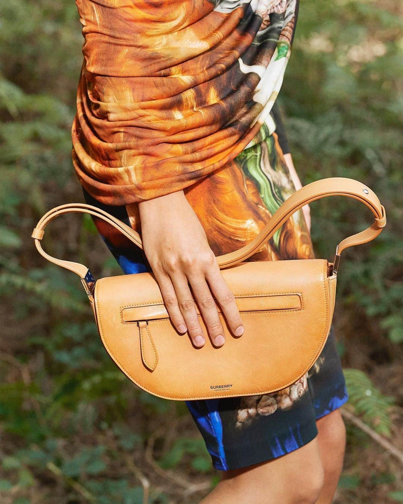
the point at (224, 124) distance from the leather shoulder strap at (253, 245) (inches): 5.3
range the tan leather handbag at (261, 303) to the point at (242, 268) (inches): 1.8
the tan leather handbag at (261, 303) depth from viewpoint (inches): 36.8
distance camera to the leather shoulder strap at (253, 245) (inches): 36.2
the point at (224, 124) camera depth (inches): 36.0
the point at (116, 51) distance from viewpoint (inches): 34.6
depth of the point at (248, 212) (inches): 37.4
